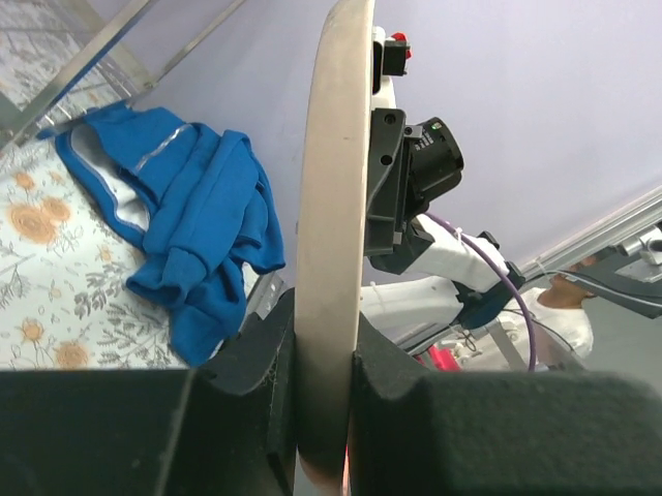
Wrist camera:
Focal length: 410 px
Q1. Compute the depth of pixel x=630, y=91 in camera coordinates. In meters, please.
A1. Roughly 0.693 metres.

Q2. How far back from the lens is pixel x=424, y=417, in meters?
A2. Around 0.034 metres.

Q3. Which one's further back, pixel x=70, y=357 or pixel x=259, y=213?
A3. Pixel x=259, y=213 is further away.

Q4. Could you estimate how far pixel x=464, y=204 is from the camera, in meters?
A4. The camera is 0.770 metres from pixel x=464, y=204.

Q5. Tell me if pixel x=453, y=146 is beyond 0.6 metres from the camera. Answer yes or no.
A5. no

